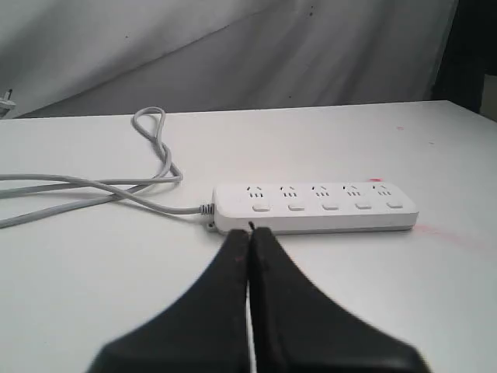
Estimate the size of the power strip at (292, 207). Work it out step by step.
Actual span: about 24.2 cm
Opposite edges: (215, 209), (416, 206)
Apparent span = sqrt((416 - 215)^2 + (209 - 206)^2) = 201 px
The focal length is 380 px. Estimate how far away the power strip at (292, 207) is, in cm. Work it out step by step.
Distance from the camera = focal length * actual span / apparent span = 380 * 24.2 / 201 = 45.8 cm
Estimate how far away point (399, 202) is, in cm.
45.7
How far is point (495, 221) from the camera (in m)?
0.505
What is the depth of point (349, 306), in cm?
35.4
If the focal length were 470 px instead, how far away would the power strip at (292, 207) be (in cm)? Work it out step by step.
Distance from the camera = focal length * actual span / apparent span = 470 * 24.2 / 201 = 56.6 cm
